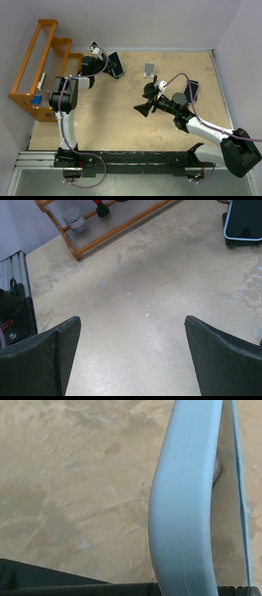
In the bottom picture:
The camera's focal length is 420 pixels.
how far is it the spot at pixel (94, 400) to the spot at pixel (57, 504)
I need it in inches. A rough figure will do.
approx. 3 inches
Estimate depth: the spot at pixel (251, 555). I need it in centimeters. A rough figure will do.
approx. 27 centimeters
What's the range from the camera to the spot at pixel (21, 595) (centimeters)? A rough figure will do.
approx. 18 centimeters
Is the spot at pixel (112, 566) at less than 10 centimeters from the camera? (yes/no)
no
